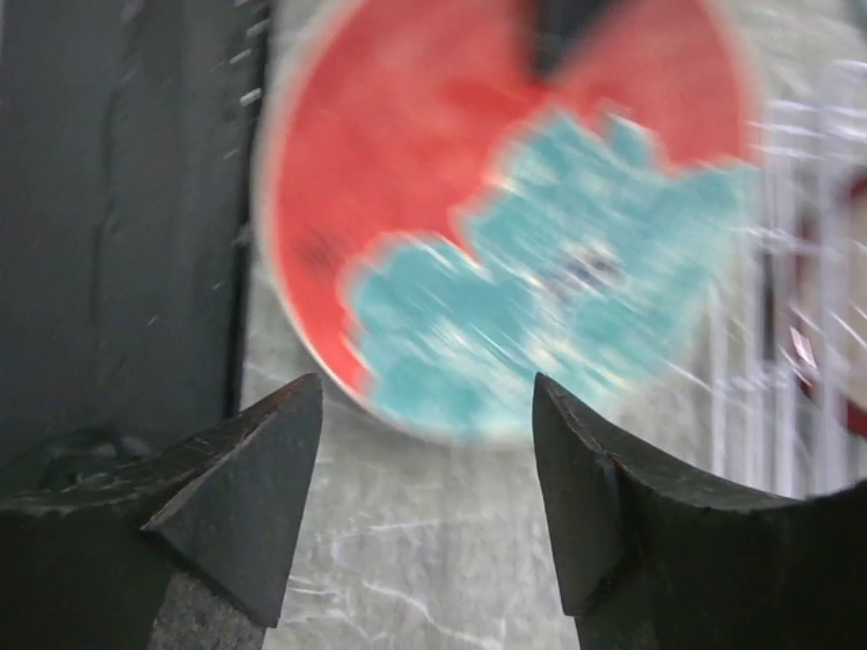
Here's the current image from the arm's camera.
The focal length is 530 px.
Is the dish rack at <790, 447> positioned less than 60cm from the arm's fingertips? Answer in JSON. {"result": true}
